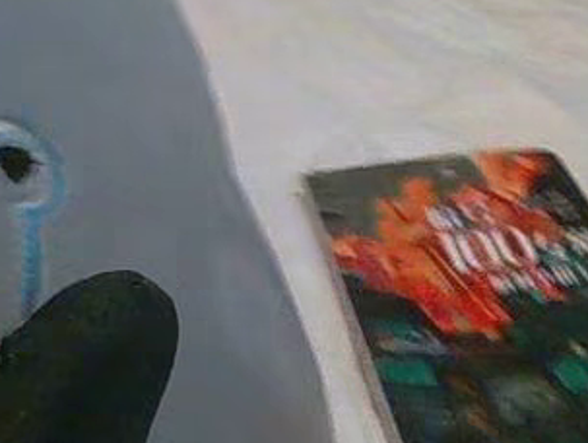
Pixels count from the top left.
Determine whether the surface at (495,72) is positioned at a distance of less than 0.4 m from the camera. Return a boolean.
False
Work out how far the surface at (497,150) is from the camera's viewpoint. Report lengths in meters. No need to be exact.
0.51 m
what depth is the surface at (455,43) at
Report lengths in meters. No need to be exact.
0.61 m
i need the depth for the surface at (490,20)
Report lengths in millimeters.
649 mm
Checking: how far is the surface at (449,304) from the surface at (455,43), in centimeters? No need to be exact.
30 cm
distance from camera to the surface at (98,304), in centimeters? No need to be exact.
9 cm
